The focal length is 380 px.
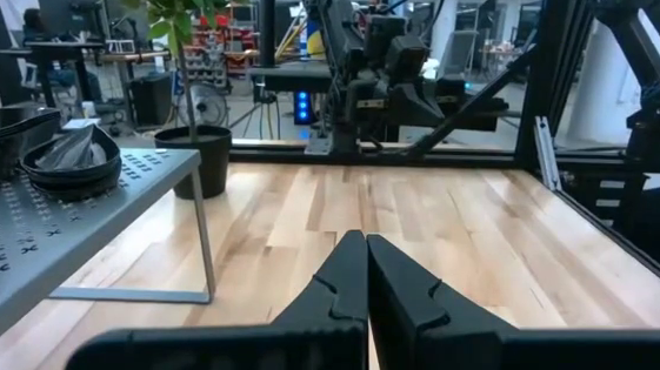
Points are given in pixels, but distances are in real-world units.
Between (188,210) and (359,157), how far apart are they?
33.6cm

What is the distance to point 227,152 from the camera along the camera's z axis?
632mm

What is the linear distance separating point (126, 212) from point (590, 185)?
0.792 meters

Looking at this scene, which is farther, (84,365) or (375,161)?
(375,161)

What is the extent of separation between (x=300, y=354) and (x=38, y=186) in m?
0.276

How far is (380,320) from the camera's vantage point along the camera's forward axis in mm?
84

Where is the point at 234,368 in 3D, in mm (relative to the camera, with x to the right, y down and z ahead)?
(-9, 18, 37)

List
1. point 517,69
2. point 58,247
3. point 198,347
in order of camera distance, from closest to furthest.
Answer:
point 198,347, point 58,247, point 517,69

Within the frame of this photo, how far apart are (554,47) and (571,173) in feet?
0.773

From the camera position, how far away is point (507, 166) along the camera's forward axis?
743 mm

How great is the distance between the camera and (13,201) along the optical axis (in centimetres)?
24.1

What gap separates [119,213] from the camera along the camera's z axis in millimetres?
228

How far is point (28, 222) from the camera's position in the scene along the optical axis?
21.6cm

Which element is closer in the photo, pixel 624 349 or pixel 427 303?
pixel 624 349

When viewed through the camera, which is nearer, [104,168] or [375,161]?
[104,168]

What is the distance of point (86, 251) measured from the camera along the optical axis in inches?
7.83

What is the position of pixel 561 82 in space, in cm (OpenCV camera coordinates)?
(42.9, -18.9, 69.2)

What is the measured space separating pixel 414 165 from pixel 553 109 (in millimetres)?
275

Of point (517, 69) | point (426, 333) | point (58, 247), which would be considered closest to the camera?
point (426, 333)

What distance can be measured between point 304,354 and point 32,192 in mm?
294

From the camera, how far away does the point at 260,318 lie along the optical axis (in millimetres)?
368

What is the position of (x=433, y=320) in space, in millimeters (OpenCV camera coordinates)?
(17, 22, 61)

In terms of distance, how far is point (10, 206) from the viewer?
236 millimetres
